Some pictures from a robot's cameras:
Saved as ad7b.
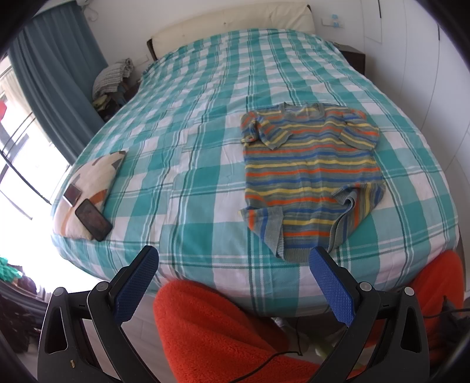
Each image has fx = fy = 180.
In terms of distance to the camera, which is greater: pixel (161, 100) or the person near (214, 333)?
pixel (161, 100)
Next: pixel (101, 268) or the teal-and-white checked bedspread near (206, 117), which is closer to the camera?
pixel (101, 268)
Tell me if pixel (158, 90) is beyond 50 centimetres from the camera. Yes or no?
yes
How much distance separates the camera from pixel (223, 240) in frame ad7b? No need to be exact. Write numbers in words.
thirty-seven centimetres
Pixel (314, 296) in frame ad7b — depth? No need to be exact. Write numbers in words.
thirty centimetres
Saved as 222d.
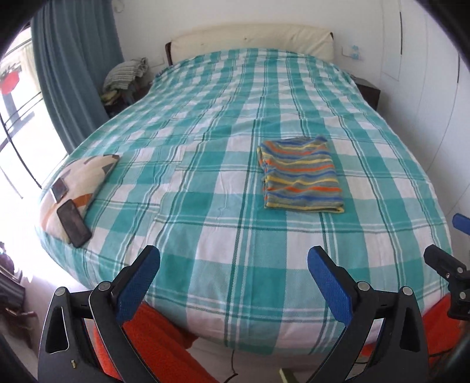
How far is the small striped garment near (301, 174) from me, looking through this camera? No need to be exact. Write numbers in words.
forty-three centimetres
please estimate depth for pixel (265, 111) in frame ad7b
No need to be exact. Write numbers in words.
fifty-seven centimetres
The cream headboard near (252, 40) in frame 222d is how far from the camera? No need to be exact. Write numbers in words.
one hundred twenty centimetres
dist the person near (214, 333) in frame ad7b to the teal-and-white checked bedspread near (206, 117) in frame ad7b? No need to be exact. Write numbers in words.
sixty-six centimetres
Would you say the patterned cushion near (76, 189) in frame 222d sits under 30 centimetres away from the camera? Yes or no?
no
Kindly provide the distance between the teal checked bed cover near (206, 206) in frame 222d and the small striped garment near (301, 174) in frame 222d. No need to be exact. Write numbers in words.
twenty-five centimetres
